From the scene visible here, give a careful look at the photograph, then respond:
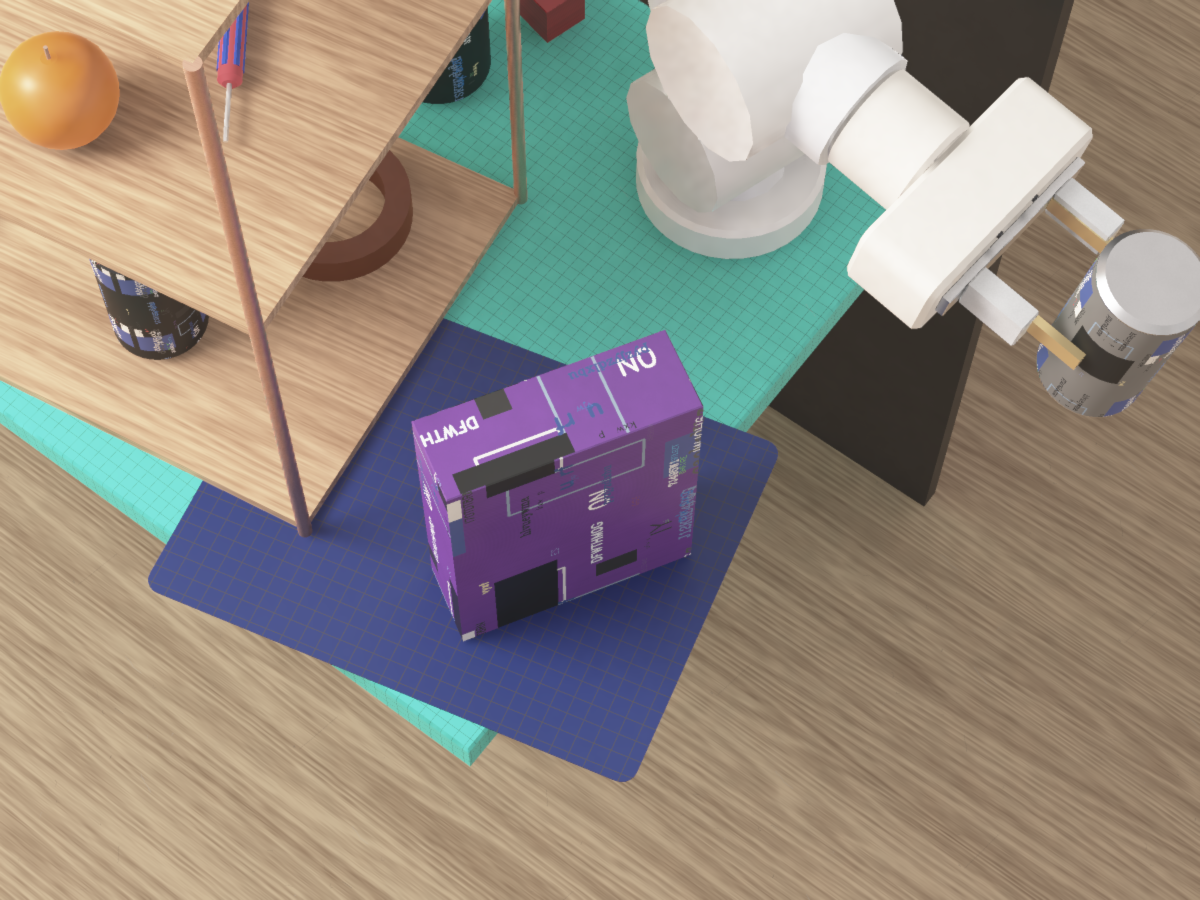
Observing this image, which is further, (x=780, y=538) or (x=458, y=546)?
(x=780, y=538)

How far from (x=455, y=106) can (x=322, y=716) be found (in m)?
0.771

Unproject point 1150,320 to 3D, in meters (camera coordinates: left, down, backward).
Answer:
(-0.303, -0.071, -1.334)

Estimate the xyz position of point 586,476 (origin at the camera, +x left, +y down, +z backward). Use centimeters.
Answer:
(0.8, 1.6, -146.2)

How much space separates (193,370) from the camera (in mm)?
1684

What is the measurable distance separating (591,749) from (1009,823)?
852mm

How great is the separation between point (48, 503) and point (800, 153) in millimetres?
1071

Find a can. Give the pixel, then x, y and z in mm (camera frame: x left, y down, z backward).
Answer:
(1124,322), at (-289, -70, -1336)

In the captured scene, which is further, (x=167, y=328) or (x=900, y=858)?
(x=900, y=858)

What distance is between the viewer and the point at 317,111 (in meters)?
1.473

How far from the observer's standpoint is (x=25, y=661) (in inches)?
93.57

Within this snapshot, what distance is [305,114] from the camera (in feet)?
4.829

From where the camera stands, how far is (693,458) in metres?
1.501

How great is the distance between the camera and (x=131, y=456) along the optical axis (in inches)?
65.52

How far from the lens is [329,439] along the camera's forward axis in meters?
1.660

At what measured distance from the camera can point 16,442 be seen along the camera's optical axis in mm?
2489

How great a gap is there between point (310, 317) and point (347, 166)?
0.267 metres

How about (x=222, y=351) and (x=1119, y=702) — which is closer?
(x=222, y=351)
